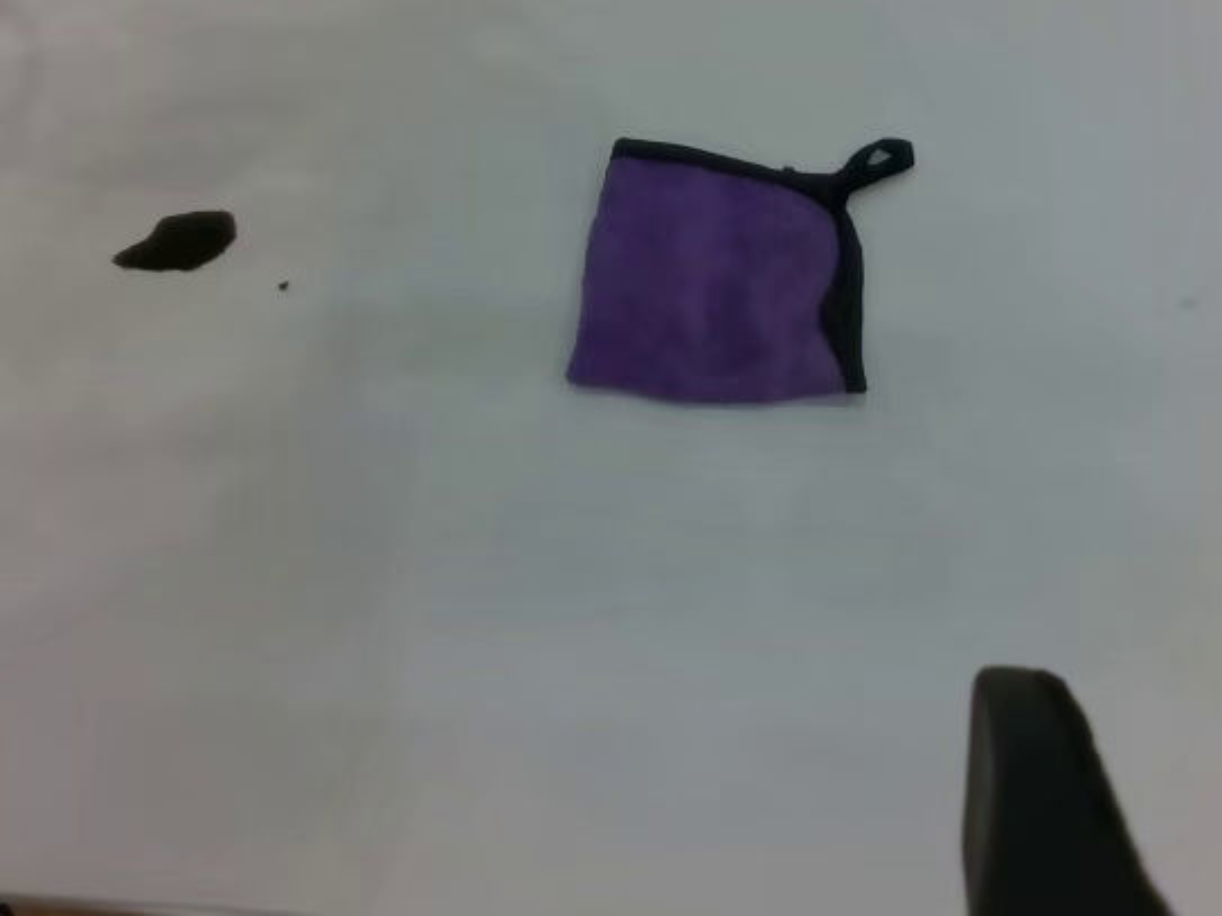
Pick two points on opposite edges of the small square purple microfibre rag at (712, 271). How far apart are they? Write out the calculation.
True size ~ 11.6 cm
Opposite edges: (583, 271), (863, 271)
Apparent size = 863 - 583 = 280 px
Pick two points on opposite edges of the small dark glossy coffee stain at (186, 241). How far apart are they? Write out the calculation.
True size ~ 4.4 cm
Opposite edges: (127, 248), (235, 237)
Apparent size = sqrt((235 - 127)**2 + (248 - 237)**2) = 109 px
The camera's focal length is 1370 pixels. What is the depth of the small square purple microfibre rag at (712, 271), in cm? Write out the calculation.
Distance = focal length * true size / apparent size = 1370 * 11.6 / 280 = 56.8 cm
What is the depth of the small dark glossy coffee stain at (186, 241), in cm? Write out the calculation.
Distance = focal length * true size / apparent size = 1370 * 4.4 / 109 = 55.3 cm
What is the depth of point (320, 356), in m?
0.552
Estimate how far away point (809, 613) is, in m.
0.496
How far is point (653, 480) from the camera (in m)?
0.523
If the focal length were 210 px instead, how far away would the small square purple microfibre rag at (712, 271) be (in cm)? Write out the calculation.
Distance = focal length * true size / apparent size = 210 * 11.6 / 280 = 8.7 cm
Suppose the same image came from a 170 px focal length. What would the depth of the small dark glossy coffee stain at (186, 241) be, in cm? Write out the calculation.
Distance = focal length * true size / apparent size = 170 * 4.4 / 109 = 6.9 cm
